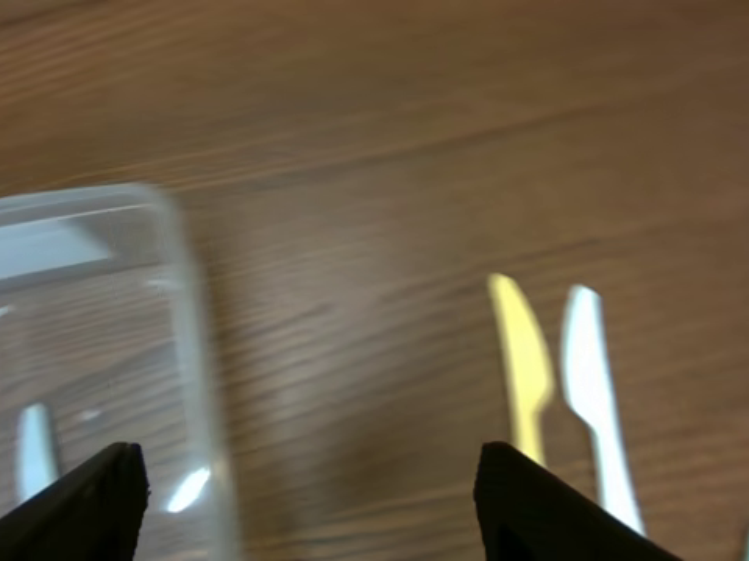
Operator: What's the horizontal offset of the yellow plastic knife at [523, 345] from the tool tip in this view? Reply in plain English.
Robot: For the yellow plastic knife at [523, 345]: 129 mm to the right.
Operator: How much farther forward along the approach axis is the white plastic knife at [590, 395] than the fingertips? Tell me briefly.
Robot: Estimated 166 mm.
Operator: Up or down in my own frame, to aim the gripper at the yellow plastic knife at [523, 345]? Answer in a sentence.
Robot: For pointing at the yellow plastic knife at [523, 345], the required vertical shift in the gripper frame is down.
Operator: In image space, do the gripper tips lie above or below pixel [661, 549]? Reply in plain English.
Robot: In the image, the gripper tips are above pixel [661, 549].
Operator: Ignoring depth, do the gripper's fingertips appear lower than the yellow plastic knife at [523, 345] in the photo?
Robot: Yep.
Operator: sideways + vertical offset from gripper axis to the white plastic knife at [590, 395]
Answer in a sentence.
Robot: Aligning the claw with the white plastic knife at [590, 395] in gripper coordinates takes 165 mm to the right and 111 mm down.
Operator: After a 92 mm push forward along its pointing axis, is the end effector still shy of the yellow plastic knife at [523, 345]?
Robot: yep
